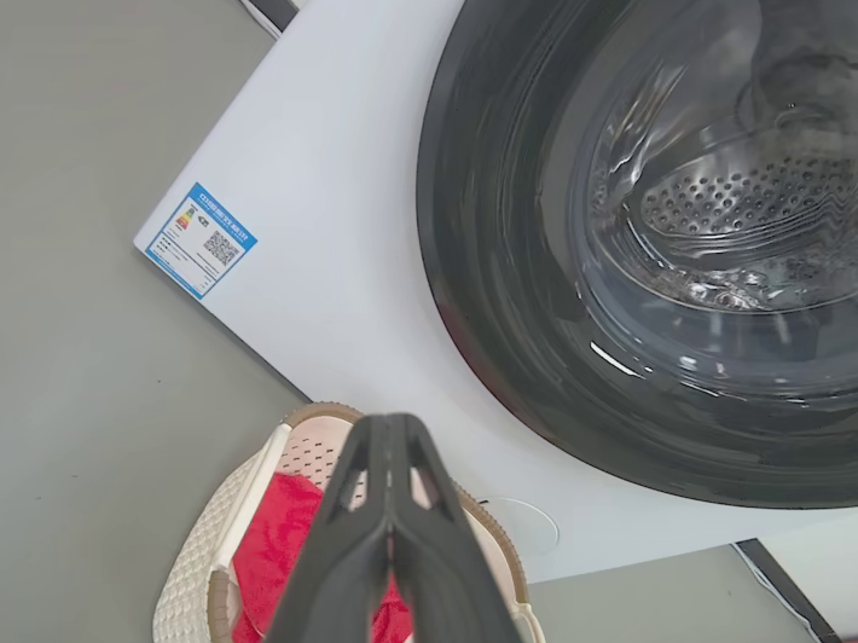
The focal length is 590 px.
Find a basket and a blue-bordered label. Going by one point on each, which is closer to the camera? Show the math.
Basket: at (197, 604), depth ~ 38.0 cm
Blue-bordered label: at (202, 242), depth ~ 54.9 cm
Comparison: 38.0 < 54.9
Closer: basket
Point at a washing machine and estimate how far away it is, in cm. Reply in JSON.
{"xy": [691, 196], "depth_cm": 41.5}
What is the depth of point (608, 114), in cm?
37.9
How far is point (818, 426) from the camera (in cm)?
42.9
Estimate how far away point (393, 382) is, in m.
0.580
